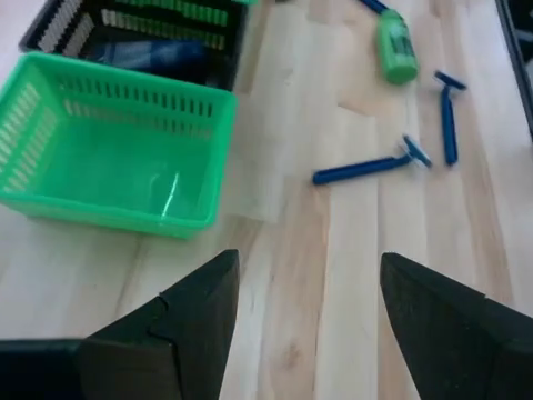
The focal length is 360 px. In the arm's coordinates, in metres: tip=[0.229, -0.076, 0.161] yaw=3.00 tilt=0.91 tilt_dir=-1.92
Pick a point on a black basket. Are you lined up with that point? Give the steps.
Black basket: at (77, 23)
Where the gripper would land if lowered vertically: (233, 348)
Gap right in the picture ≈ -0.159 m
Gap up in the picture ≈ 0.254 m
Picture right, in the arm's axes = (cos(yaw), sin(yaw)) = (cos(3.00), sin(3.00)) = (-0.990, 0.141)
Picture up, in the arm's axes = (-sin(yaw), cos(yaw)) = (-0.141, -0.990)
Move = gap right · picture right + gap up · picture up = -0.159 · (-0.990, 0.141) + 0.254 · (-0.141, -0.990) = (0.122, -0.274) m
New position = tip + move = (0.229, -0.076) + (0.122, -0.274) = (0.351, -0.350) m
Distance to move = √(0.122² + (-0.274)²) = 0.300 m
Lined up (within 0.02 m)? 0.300 ≥ 0.02, so no
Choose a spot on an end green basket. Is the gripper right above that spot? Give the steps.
End green basket: at (96, 150)
Where the gripper would land if lowered vertically: (233, 348)
Gap right in the picture ≈ -0.122 m
Gap up in the picture ≈ 0.144 m
Picture right, in the arm's axes = (cos(yaw), sin(yaw)) = (cos(3.00), sin(3.00)) = (-0.990, 0.141)
Picture up, in the arm's axes = (-sin(yaw), cos(yaw)) = (-0.141, -0.990)
Move = gap right · picture right + gap up · picture up = -0.122 · (-0.990, 0.141) + 0.144 · (-0.141, -0.990) = (0.100, -0.160) m
New position = tip + move = (0.229, -0.076) + (0.100, -0.160) = (0.329, -0.236) m
Distance to move = √(0.100² + (-0.160)²) = 0.189 m
Lined up (within 0.02 m)? 0.189 ≥ 0.02, so no
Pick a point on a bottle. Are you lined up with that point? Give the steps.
Bottle: at (398, 56)
Where the gripper would land if lowered vertically: (233, 348)
Gap right in the picture ≈ 0.150 m
Gap up in the picture ≈ 0.290 m
Picture right, in the arm's axes = (cos(yaw), sin(yaw)) = (cos(3.00), sin(3.00)) = (-0.990, 0.141)
Picture up, in the arm's axes = (-sin(yaw), cos(yaw)) = (-0.141, -0.990)
Move = gap right · picture right + gap up · picture up = 0.150 · (-0.990, 0.141) + 0.290 · (-0.141, -0.990) = (-0.189, -0.266) m
New position = tip + move = (0.229, -0.076) + (-0.189, -0.266) = (0.040, -0.342) m
Distance to move = √((-0.189)² + (-0.266)²) = 0.326 m
Lined up (within 0.02 m)? 0.326 ≥ 0.02, so no
